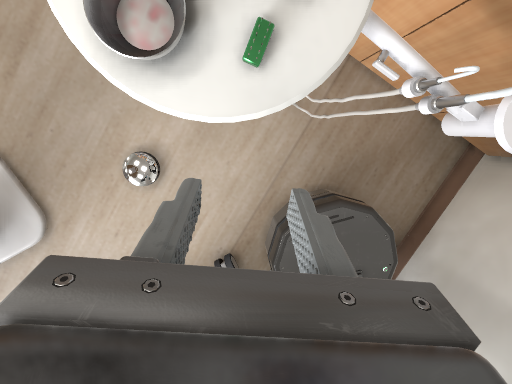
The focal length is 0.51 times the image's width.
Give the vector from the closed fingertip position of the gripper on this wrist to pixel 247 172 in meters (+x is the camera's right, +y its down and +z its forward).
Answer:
(-0.032, -0.092, 1.061)

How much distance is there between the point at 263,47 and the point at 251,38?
0.066ft

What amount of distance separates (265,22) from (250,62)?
5.5 cm

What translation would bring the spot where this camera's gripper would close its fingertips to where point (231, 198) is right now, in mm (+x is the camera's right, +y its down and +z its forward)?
(-106, 26, 1078)

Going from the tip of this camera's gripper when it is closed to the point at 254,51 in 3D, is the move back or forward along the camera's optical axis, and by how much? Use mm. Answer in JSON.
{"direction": "forward", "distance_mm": 215}

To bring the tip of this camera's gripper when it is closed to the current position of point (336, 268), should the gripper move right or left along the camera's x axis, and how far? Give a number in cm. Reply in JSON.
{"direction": "right", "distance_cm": 3.6}

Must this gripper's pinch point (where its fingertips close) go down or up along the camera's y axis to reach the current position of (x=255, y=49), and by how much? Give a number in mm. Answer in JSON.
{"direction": "up", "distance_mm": 203}

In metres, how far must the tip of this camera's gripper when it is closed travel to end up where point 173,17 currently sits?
0.337

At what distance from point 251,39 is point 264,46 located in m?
0.020

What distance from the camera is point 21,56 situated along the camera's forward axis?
104.9 cm

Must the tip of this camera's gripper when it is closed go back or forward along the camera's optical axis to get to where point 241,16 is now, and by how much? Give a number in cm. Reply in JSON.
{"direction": "forward", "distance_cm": 21.7}

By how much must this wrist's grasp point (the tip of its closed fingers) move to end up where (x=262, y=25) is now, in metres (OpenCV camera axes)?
(0.015, -0.234, 0.209)

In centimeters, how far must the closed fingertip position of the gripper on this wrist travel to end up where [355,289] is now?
9.8

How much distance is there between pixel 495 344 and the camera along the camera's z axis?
833 millimetres

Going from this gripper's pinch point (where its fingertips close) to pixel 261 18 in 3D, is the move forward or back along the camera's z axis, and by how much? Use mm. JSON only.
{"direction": "forward", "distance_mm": 197}

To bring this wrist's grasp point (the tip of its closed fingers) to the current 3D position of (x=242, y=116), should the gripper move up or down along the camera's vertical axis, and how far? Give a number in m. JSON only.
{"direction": "up", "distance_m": 0.118}

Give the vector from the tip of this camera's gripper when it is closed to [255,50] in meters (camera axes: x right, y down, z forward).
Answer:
(0.006, -0.202, 0.215)

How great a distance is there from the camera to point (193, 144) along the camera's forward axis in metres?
1.177

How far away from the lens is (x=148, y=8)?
1.199 feet

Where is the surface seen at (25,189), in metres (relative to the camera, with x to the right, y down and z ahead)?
(-0.973, -0.011, 1.139)
